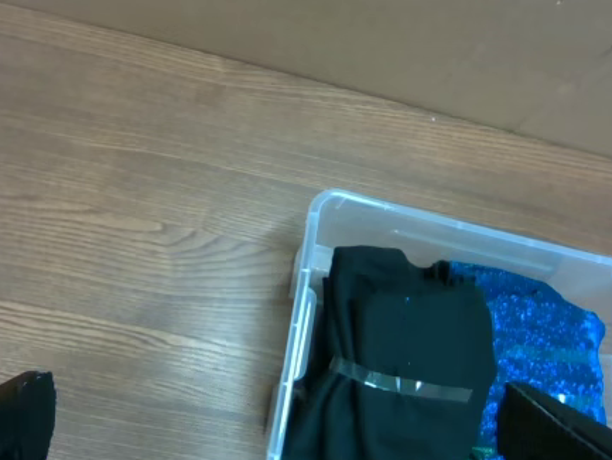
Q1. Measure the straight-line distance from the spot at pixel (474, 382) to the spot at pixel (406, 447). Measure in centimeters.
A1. 8.3

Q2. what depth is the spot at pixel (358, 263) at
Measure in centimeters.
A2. 42.3

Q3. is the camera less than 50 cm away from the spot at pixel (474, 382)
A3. yes

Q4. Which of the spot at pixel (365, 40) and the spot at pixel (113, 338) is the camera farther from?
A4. spot at pixel (365, 40)

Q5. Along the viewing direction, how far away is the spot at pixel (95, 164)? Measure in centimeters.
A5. 54.1

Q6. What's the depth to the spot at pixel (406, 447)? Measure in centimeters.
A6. 38.6

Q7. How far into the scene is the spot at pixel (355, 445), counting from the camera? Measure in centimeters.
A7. 39.0

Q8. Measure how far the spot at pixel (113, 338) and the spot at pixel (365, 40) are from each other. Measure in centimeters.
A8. 46.3

